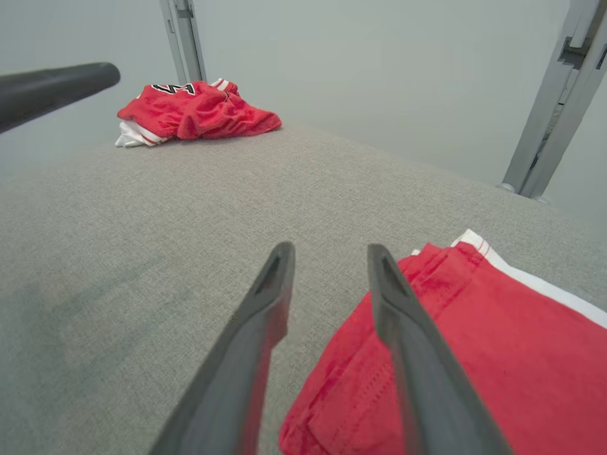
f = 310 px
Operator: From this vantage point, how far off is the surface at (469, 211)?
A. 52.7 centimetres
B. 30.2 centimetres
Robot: B
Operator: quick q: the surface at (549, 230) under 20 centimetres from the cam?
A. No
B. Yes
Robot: A
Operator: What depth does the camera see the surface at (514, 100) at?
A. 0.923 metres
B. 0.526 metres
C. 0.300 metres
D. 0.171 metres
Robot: B
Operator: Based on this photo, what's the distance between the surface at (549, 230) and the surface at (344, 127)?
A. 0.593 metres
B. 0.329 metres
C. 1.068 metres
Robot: A
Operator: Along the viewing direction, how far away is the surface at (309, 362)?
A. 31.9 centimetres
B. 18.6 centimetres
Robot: B
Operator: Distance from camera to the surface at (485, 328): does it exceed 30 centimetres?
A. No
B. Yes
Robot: A
